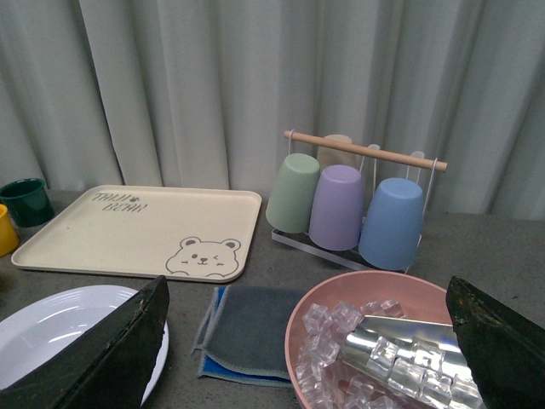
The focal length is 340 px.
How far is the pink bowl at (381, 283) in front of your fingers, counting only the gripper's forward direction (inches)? Approx. 8.4 inches.
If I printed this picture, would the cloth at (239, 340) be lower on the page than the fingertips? Yes.
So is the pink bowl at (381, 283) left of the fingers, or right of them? Right.
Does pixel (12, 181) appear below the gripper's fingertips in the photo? No.
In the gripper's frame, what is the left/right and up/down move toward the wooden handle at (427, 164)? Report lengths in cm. 19.9 centimetres to the right, then 10.6 centimetres down.
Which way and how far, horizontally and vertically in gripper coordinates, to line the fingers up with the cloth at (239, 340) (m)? 0.048 metres to the left, then 0.268 metres down.
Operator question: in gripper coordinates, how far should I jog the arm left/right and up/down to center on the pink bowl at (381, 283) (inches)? 4.5 inches to the right, then 7.7 inches down.
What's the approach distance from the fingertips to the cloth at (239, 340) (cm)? Approx. 19.5 centimetres.
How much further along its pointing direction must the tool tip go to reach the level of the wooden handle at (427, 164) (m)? Approx. 0.350 metres.
